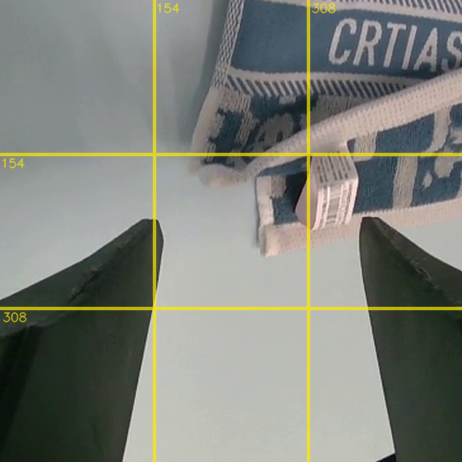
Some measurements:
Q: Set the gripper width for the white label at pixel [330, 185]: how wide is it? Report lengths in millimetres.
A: Approx. 21 mm
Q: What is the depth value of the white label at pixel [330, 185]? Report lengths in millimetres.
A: Approx. 192 mm
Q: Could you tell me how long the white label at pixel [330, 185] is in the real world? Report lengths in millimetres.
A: Approx. 35 mm
